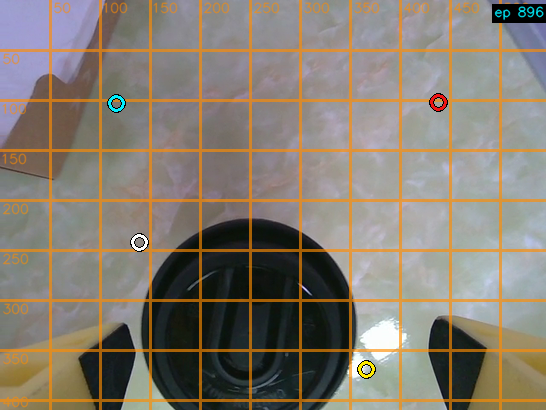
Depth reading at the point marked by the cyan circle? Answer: 247 millimeters
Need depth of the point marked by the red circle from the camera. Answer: 256 millimeters
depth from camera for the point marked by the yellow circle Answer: 247 millimeters
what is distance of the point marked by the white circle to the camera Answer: 244 millimeters
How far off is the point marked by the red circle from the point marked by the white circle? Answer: 251 millimeters
